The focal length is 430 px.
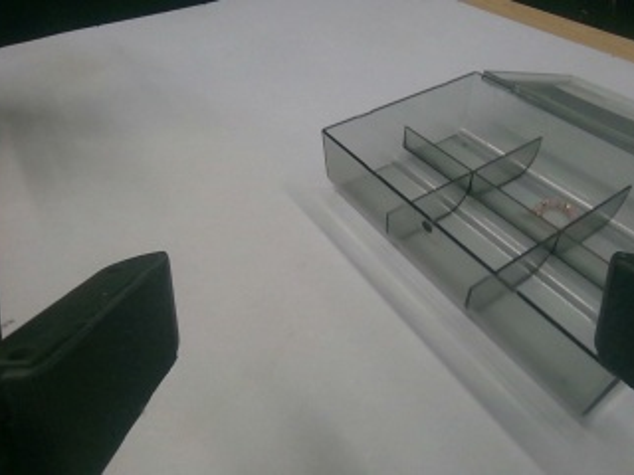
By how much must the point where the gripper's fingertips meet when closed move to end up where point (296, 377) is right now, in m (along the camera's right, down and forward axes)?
(-0.023, 0.054, 0.076)

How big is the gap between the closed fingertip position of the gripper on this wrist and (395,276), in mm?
116

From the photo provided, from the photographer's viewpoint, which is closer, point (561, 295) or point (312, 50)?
point (561, 295)

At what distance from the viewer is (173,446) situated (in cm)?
17.1

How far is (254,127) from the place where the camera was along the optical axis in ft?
1.10

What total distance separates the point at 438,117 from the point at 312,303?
0.16m

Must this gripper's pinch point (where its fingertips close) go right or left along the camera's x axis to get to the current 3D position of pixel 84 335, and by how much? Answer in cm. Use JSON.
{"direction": "left", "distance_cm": 4.8}

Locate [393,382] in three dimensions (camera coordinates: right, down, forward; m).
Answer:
(0.033, 0.062, 0.183)

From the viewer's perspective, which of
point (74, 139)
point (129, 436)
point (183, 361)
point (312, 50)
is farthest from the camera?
point (312, 50)

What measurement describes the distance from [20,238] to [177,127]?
0.14m

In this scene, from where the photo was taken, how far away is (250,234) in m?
0.25

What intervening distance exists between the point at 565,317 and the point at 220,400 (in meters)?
0.16

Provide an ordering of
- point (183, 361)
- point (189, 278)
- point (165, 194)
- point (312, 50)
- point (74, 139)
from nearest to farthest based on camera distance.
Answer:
point (183, 361) < point (189, 278) < point (165, 194) < point (74, 139) < point (312, 50)

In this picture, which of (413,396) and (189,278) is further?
(189,278)

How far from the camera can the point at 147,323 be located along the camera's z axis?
0.08 m

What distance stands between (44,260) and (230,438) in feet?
0.51

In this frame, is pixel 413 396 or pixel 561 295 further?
pixel 561 295

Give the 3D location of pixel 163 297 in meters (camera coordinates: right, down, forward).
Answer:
(-0.029, 0.011, 0.083)

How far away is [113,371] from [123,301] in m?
0.01

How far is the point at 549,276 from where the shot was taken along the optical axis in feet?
0.69

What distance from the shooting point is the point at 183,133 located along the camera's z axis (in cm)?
33.5

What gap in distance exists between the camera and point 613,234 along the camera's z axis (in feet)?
0.74

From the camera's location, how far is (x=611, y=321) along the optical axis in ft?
0.26

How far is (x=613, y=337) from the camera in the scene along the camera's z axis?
0.258 ft

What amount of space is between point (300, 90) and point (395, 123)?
0.14 meters

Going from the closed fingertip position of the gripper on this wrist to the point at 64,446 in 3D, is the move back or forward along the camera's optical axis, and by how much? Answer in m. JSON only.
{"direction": "back", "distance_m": 0.053}

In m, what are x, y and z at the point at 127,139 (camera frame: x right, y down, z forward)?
(-0.144, -0.075, 0.335)
